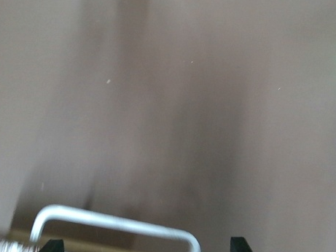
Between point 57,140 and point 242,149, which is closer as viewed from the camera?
point 57,140

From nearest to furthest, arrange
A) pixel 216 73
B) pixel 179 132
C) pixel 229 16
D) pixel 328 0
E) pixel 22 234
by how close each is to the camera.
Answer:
pixel 22 234
pixel 179 132
pixel 216 73
pixel 229 16
pixel 328 0

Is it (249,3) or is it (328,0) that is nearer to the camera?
(249,3)

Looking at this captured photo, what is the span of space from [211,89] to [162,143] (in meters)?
0.133

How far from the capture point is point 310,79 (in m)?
0.556

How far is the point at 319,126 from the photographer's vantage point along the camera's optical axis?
53.7cm

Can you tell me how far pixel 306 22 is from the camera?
0.584m

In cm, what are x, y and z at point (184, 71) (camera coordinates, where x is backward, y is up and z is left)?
(-50.0, 9.6, -2.8)

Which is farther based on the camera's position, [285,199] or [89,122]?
[285,199]

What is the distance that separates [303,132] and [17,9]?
1.764ft

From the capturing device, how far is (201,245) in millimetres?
439

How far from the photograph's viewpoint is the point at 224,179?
1.548 feet

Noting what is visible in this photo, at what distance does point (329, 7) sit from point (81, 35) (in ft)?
1.675

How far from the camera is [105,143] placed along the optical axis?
44.3 centimetres

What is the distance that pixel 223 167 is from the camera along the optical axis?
1.562ft

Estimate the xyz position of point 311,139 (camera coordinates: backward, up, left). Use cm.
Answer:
(-52.7, -2.5, -26.9)

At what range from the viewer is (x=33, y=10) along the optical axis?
46.5 centimetres

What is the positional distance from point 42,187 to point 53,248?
304 millimetres

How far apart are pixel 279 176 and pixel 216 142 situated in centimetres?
13.0

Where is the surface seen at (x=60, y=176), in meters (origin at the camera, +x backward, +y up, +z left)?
(-0.417, -0.076, 0.161)

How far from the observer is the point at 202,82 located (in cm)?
50.3

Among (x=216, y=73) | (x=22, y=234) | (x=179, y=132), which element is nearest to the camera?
(x=22, y=234)
